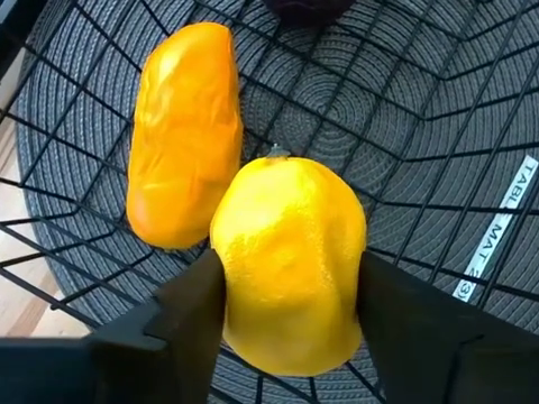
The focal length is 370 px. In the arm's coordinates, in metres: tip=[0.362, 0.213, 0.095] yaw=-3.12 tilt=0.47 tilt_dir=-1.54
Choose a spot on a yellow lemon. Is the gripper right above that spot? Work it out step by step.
Yellow lemon: pixel (289, 281)
Spot straight below the gripper: (296, 268)
Offset right in the picture ≈ -0.004 m
Offset up in the picture ≈ -0.002 m
Picture right, in the arm's axes = (cos(yaw), sin(yaw)) = (cos(-3.12), sin(-3.12)) = (-1.000, -0.022)
Picture up, in the arm's axes = (-sin(yaw), cos(yaw)) = (0.022, -1.000)
Move = offset right × picture right + offset up × picture up = -0.004 × (-1.000, -0.022) + (-0.002) × (0.022, -1.000) = (0.004, 0.002) m
Target = tip + move = (0.362, 0.213) + (0.004, 0.002) = (0.366, 0.215) m
Distance to move = √(0.004² + 0.002²) = 0.004 m
Lined up (within 0.02 m)? 0.004 < 0.02, so yes
